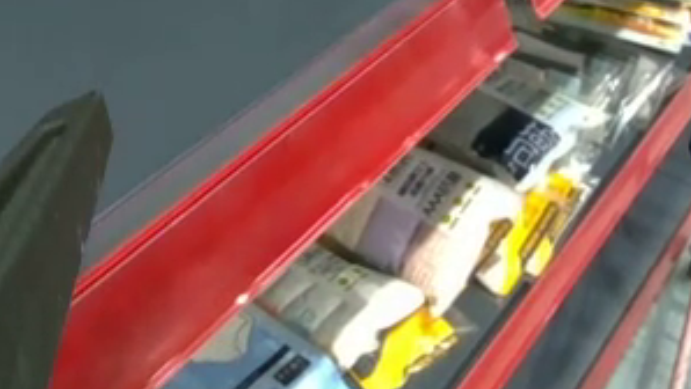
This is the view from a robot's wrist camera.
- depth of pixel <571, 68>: 81.5 centimeters
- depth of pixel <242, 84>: 23.8 centimeters
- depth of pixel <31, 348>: 9.5 centimeters
